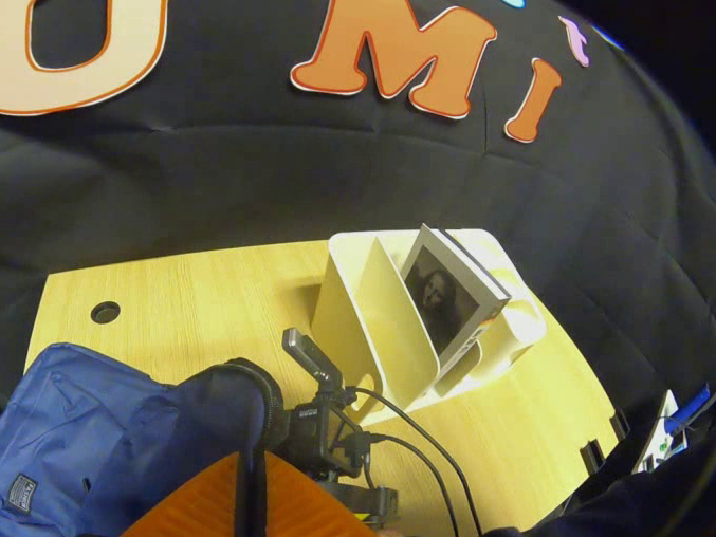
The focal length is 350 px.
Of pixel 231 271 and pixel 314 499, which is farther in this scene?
pixel 231 271

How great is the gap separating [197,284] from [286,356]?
24.0 centimetres

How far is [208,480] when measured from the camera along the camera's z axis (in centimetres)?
9.1

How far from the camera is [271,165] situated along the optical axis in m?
0.549

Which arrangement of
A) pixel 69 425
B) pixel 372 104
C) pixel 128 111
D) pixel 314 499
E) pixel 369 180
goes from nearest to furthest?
pixel 314 499 → pixel 69 425 → pixel 128 111 → pixel 372 104 → pixel 369 180

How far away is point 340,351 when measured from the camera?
475 millimetres

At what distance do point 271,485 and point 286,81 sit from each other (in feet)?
1.724

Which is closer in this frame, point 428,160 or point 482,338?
point 482,338

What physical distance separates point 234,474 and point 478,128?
31.84 inches

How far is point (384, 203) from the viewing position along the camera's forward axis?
29.77 inches

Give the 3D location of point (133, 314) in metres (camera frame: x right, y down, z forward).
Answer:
(-0.386, 0.084, 0.489)

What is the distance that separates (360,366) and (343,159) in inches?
16.27

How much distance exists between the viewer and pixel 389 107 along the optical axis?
545 mm

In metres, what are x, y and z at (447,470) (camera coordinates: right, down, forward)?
(0.171, 0.335, 0.432)

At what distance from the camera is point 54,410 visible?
21.8cm

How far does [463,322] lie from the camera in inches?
17.14

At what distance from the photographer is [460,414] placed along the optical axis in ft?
1.723
